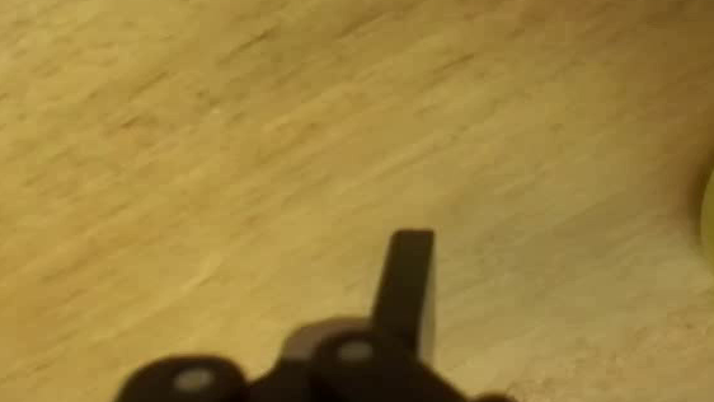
Give an estimate of the distance between the point at (55, 144) and the point at (510, 318). (in meters)
Answer:
Just about 0.103 m.
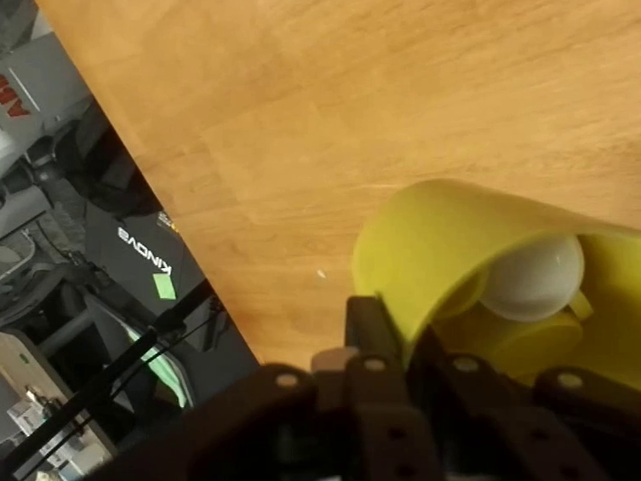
Give an estimate of the distance between the point at (287, 176) and the point at (103, 246). (in meters)
Answer:
Just about 1.673 m.
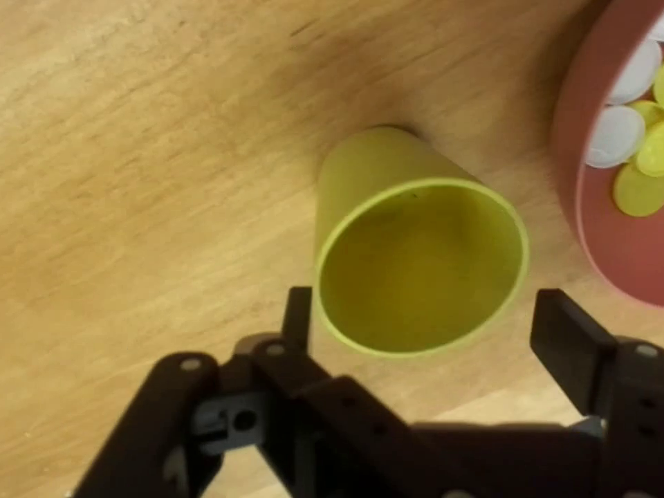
Give an estimate of the distance between the point at (47, 304) and the point at (1, 28). (in meters)
Answer:
Just about 0.136 m.
